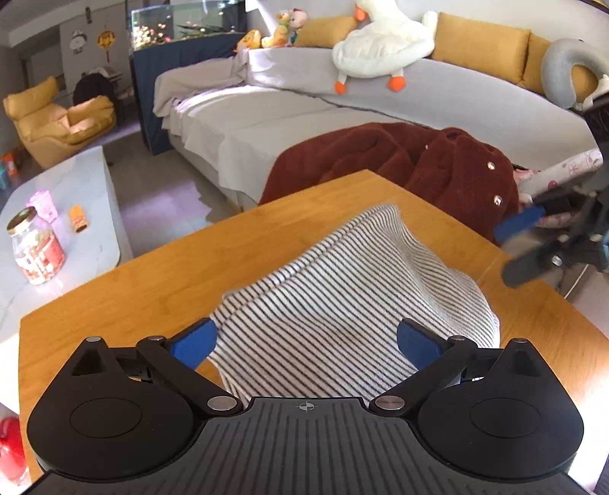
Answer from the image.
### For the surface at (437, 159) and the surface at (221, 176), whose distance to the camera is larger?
the surface at (221, 176)

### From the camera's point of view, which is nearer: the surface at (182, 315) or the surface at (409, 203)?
the surface at (182, 315)

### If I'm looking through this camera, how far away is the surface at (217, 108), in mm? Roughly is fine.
1204 millimeters

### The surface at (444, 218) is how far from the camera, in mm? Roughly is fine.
376 millimeters

